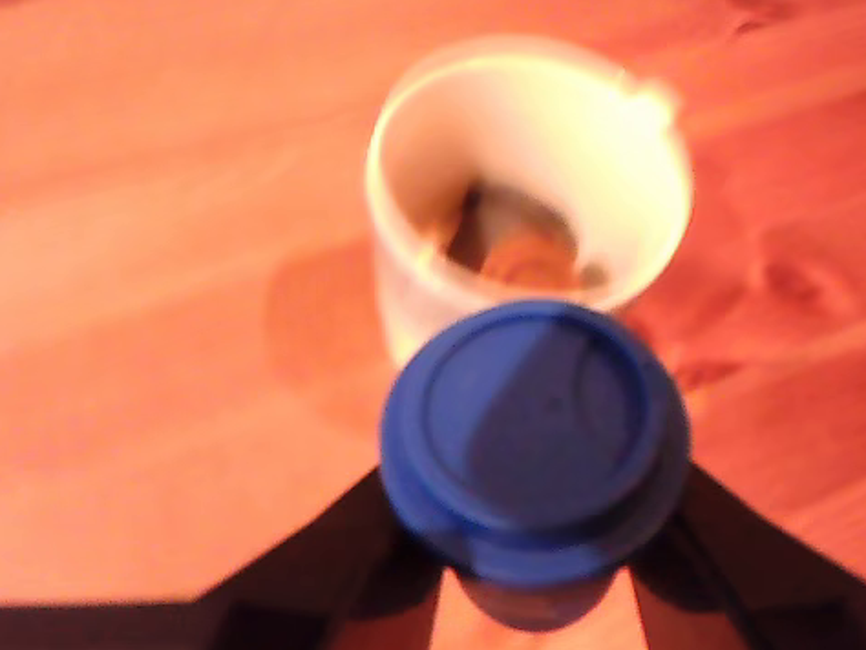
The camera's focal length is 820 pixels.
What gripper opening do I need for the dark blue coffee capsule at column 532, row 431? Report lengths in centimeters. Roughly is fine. about 3 cm
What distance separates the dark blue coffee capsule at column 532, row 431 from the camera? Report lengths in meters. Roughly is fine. about 0.09 m
